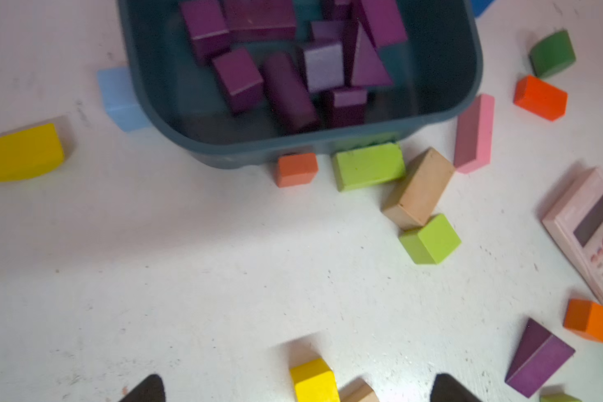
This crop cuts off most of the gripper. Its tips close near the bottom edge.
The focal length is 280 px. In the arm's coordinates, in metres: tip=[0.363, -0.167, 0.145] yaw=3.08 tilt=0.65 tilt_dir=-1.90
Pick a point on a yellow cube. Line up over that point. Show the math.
Yellow cube: pixel (314, 392)
Where the gripper would land: (266, 328)
Error right in the image ≈ 0.031 m
Error up in the image ≈ -0.037 m
Image right, in the arm's axes = (cos(yaw), sin(yaw)) = (cos(3.08), sin(3.08)) = (-0.998, 0.062)
Image up, in the arm's axes = (-sin(yaw), cos(yaw)) = (-0.062, -0.998)
Move = error right × image right + error up × image up = 0.031 × (-0.998, 0.062) + (-0.037) × (-0.062, -0.998) = (-0.029, 0.039) m
New position = tip + move = (0.363, -0.167) + (-0.029, 0.039) = (0.334, -0.128) m
Length of the move = √((-0.029)² + 0.039²) = 0.049 m
Already lined up (within 0.02 m)? 0.049 ≥ 0.02, so no
